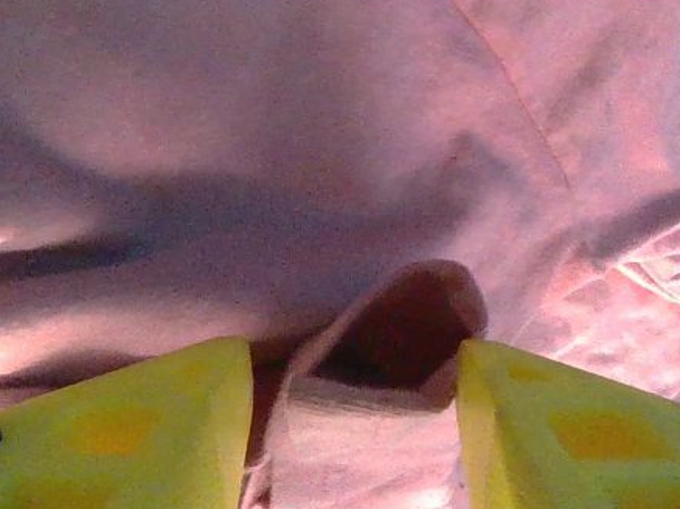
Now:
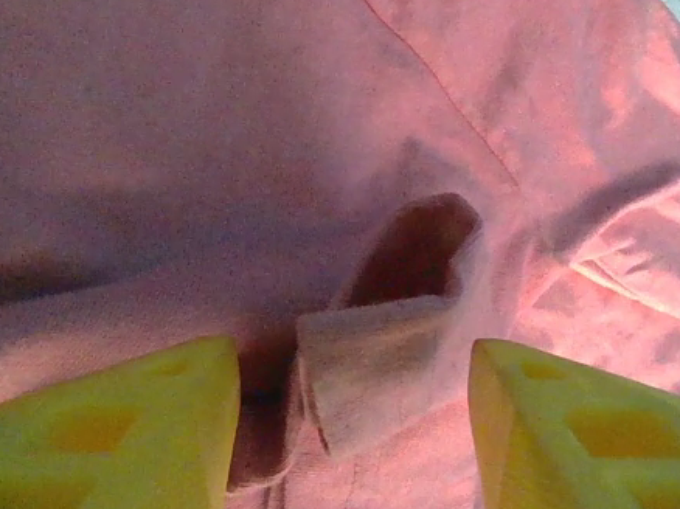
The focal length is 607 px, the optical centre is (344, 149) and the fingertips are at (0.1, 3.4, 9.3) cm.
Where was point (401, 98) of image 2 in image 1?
[462, 92]
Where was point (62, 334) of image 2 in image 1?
[91, 309]
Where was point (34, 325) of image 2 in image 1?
[64, 299]
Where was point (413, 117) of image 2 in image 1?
[472, 111]
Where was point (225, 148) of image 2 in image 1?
[267, 136]
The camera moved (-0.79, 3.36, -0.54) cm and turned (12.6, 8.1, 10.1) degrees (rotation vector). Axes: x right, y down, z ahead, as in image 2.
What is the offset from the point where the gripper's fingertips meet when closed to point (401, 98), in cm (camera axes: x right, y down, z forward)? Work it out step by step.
In image 1: (462, 92)
Lens distortion: small
With the camera's turn undone = (462, 92) rotated by (-12.6, -8.1, -10.1) degrees = (375, 213)
Disparity in y = 213 - 98 = 115 px
Pixels from centre = 213 - 149 = 64 px
Depth = (focal length * move down - pixels from centre * move ahead) / disparity = (607 * 3.36 - 64 * (-0.54)) / 115 = (2039.52 - (-34.56)) / 115 = 2074.08 / 115 = 18.0 cm
Right of the camera = (x - centre x) * depth / focal length = (401 - 344) * 18.0 / 607 = 1.7 cm
Down from the camera = (y - centre y) * depth / focal length = (98 - 149) * 18.0 / 607 = -1.5 cm
From the fingertips = (right, down, depth) - fingertips = (1.7, -1.5, 18.0) - (0.1, 3.4, 9.3) = (1.6, -4.9, 8.7) cm
If I closed now, would that point be between the fingertips? no
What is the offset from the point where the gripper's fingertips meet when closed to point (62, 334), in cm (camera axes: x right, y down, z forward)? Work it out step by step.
In image 1: (91, 309)
Lens distortion: small
With the camera's turn undone = (91, 309) rotated by (-12.6, -8.1, -10.1) degrees = (2, 542)
Disparity in y = 542 - 334 = 208 px
Pixels from centre = 542 - 149 = 393 px
Depth = (focal length * move down - pixels from centre * move ahead) / disparity = (607 * 3.36 - 393 * (-0.54)) / 208 = (2039.52 - (-212.22)) / 208 = 2251.74 / 208 = 10.8 cm
Right of the camera = (x - centre x) * depth / focal length = (62 - 344) * 10.8 / 607 = -5.0 cm
Down from the camera = (y - centre y) * depth / focal length = (334 - 149) * 10.8 / 607 = 3.3 cm
From the fingertips = (right, down, depth) - fingertips = (-5.0, 3.3, 10.8) - (0.1, 3.4, 9.3) = (-5.1, -0.1, 1.5) cm
If I closed now, would that point be between the fingertips? no
